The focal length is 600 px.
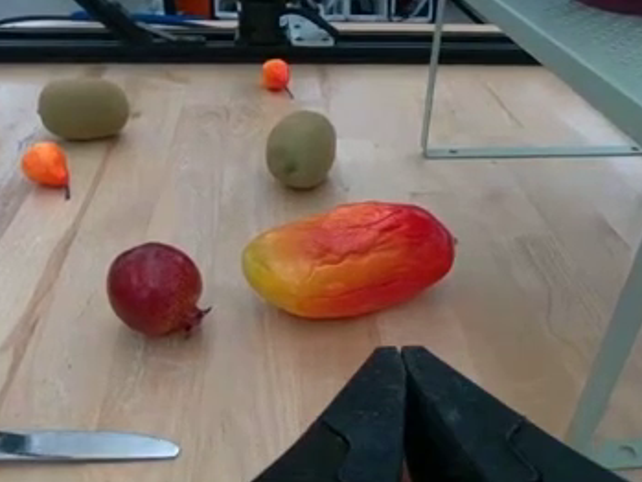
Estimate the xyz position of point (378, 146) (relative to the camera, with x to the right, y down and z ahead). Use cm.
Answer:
(5.1, -8.4, 53.4)

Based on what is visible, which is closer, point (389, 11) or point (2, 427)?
point (2, 427)

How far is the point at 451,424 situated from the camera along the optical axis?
0.236ft

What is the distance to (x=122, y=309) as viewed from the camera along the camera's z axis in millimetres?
307

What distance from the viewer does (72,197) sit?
1.472 ft

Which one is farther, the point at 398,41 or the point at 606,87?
the point at 398,41

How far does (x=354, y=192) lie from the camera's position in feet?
1.52

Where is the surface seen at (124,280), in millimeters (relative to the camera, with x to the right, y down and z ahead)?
(-101, 21, 307)

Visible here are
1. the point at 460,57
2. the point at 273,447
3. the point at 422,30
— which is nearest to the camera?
the point at 273,447

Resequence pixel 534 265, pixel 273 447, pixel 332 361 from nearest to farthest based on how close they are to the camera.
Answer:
pixel 273 447
pixel 332 361
pixel 534 265

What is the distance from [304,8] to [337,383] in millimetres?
562

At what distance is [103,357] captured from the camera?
312mm

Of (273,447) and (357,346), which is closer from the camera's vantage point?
(273,447)

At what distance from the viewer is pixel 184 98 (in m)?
0.62

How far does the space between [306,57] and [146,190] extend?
338 millimetres

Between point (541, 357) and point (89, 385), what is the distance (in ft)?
0.78

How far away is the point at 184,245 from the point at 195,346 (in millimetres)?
98

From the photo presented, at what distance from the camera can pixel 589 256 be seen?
0.40 meters

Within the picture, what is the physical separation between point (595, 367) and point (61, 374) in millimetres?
253

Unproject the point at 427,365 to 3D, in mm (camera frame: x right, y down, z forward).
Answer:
(17, 20, 94)

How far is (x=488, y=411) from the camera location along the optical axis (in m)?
0.07

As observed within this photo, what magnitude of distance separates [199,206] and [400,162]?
17.5cm

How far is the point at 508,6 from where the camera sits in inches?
12.52
